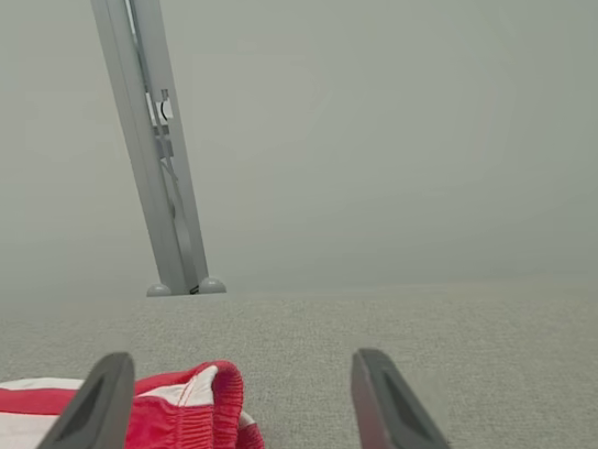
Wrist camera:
Give me the range from the camera to pixel (x=237, y=100). Measure in metres. 0.683 m
Which is nearer in depth, pixel (x=192, y=229) or pixel (x=576, y=14)? Pixel (x=576, y=14)
Is pixel (x=384, y=372) located more distant from the camera compared to pixel (x=323, y=123)? No
